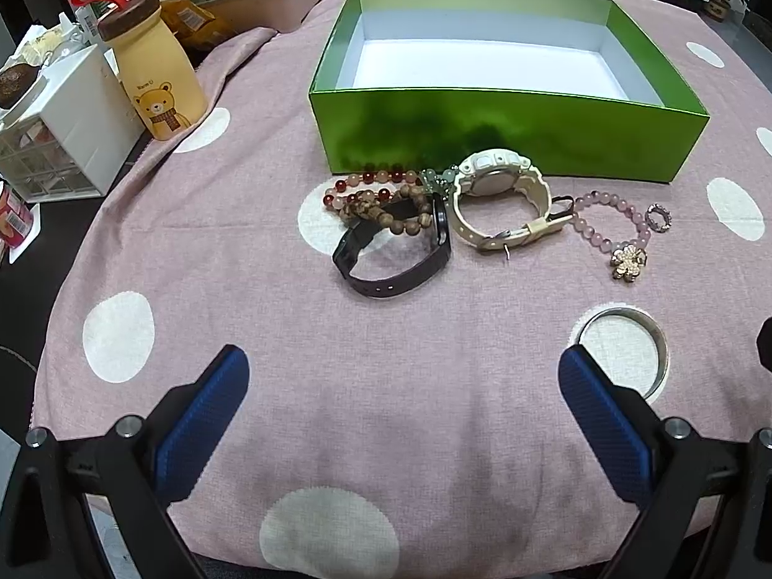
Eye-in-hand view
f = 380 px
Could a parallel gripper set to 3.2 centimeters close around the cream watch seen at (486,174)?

No

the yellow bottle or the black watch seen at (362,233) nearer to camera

black watch

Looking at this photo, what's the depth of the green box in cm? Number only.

34.8

